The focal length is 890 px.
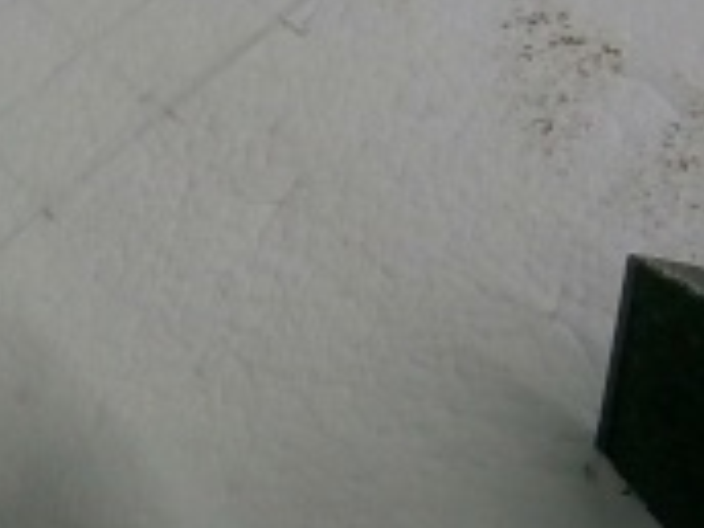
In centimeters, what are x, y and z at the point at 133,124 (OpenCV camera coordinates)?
(-3.3, -2.1, 13.0)

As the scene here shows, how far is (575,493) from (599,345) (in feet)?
0.059

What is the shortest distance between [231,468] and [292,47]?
6.5 cm

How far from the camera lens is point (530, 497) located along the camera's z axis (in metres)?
0.103

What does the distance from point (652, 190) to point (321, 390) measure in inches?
1.94

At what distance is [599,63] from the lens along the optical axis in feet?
0.434

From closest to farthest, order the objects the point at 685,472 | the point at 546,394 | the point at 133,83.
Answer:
the point at 685,472, the point at 546,394, the point at 133,83

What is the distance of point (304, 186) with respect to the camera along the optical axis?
0.406 ft

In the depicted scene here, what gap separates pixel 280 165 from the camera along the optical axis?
0.126m

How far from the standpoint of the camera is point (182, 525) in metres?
0.101

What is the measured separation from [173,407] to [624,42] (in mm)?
80

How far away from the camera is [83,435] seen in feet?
0.350

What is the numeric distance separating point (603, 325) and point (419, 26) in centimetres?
5.2

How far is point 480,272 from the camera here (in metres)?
0.117

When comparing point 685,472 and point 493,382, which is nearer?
point 685,472

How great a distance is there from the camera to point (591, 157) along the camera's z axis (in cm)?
12.5

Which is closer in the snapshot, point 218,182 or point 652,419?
point 652,419

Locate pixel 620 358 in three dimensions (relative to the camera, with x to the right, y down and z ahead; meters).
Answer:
(0.026, 0.009, 0.095)

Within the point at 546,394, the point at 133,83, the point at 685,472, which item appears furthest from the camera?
the point at 133,83

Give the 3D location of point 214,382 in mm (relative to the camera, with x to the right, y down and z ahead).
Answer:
(-17, 15, 110)

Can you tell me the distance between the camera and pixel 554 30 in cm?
13.6

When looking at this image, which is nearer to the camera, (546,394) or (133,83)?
(546,394)
